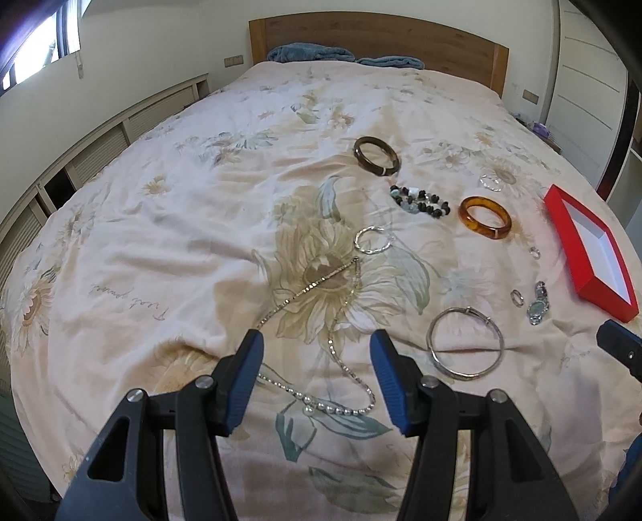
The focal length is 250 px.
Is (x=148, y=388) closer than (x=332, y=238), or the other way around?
(x=148, y=388)

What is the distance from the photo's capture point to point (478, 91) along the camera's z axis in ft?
2.93

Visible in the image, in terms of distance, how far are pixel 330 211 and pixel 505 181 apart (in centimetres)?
33.2

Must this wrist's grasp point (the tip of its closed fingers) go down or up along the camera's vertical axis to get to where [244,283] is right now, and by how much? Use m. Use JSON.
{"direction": "up", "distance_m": 0.024}

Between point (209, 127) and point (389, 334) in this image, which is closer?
point (389, 334)

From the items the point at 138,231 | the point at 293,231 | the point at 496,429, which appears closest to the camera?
the point at 496,429

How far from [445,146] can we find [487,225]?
0.21 m

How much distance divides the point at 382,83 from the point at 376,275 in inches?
39.43

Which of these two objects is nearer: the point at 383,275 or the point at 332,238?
the point at 383,275

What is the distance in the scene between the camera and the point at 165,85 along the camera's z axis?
1.06 metres

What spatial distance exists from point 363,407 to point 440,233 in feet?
0.64

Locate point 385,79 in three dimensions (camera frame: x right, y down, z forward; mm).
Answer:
(312, -877, 851)

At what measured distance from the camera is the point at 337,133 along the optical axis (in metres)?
0.40

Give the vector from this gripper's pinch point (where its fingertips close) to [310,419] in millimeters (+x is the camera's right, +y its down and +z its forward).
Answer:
(-5, 59, 4)

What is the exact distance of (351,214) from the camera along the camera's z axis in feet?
0.86

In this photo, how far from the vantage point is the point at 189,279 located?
0.20 m

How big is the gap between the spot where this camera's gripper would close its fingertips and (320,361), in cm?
5.3

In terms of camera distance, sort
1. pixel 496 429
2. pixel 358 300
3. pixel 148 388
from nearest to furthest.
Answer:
1. pixel 496 429
2. pixel 148 388
3. pixel 358 300

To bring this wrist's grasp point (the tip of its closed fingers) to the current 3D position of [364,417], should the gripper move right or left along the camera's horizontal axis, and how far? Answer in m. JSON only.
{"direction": "right", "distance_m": 0.031}

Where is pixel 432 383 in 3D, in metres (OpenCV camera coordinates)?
(0.039, 0.039, 0.072)

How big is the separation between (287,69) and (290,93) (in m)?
0.59

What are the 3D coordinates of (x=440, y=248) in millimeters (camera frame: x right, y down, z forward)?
(127, -22, 232)

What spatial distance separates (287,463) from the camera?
0.10 m

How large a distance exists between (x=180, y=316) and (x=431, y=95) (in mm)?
1085

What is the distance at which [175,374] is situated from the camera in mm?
127

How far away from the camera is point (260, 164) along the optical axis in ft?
1.03

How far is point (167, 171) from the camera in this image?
0.36 metres
